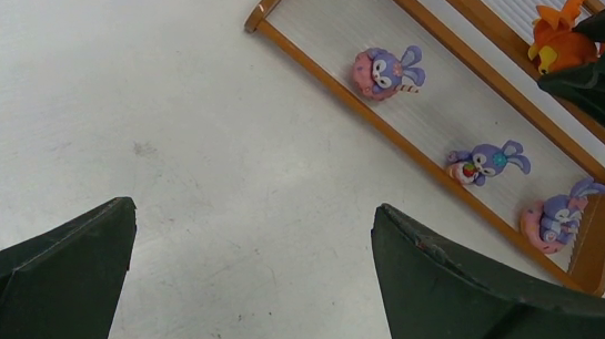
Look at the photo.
Tell me the sideways distance I'd have to cover to line up with the purple toy at column 486, row 161. Reply in plain English.
=> Relative to the jaws, the side-to-side position of the purple toy at column 486, row 161 is 234 millimeters right.
What's the z-distance of the purple toy at column 486, row 161 from the camera? Reply in plain English.
=> Measured from the camera, the purple toy at column 486, row 161 is 458 millimeters away.
Which way to the orange toy at column 558, row 48 from the tool tip, left or right? Reply in plain English.
=> To bring the tool in line with the orange toy at column 558, row 48, nudge it right.
I need the approach-axis distance from the fingertips to the orange toy at column 558, row 48. Reply in plain English.
=> Along where the gripper points, the separation between its tips and the orange toy at column 558, row 48 is 197 millimeters.
